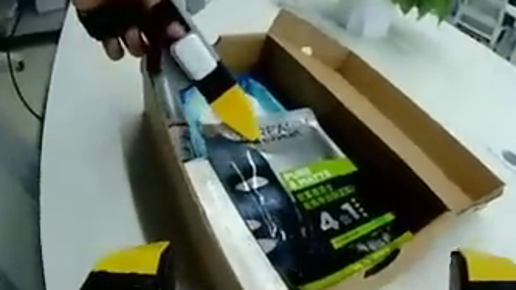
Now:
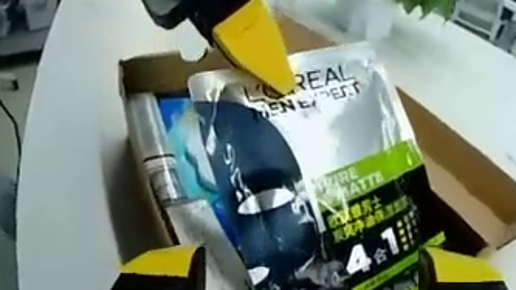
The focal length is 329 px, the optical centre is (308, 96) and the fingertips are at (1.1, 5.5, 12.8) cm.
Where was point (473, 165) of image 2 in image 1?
[445, 146]
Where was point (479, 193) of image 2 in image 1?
[448, 170]
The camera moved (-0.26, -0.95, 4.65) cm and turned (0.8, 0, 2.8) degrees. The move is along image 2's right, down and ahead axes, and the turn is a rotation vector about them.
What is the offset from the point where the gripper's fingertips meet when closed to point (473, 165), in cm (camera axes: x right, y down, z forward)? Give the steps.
Match in image 1: (445, 146)
Lens distortion: too large to triangulate
Estimated depth ≈ 31.3 cm
Right of the camera ≈ 17.6 cm
Down from the camera ≈ 7.3 cm
Offset = (right, down, depth) − fingertips = (17.6, 7.3, 31.3) − (1.1, 5.5, 12.8) = (16.5, 1.8, 18.5) cm
Would closing now pinch that exact spot? no
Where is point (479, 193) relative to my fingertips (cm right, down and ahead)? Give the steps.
Match in image 1: (448, 170)
Lens distortion: too large to triangulate
Estimated depth ≈ 30.2 cm
Right of the camera ≈ 18.1 cm
Down from the camera ≈ 10.2 cm
Offset = (right, down, depth) − fingertips = (18.1, 10.2, 30.2) − (1.1, 5.5, 12.8) = (17.0, 4.7, 17.4) cm
Would closing now pinch that exact spot? no
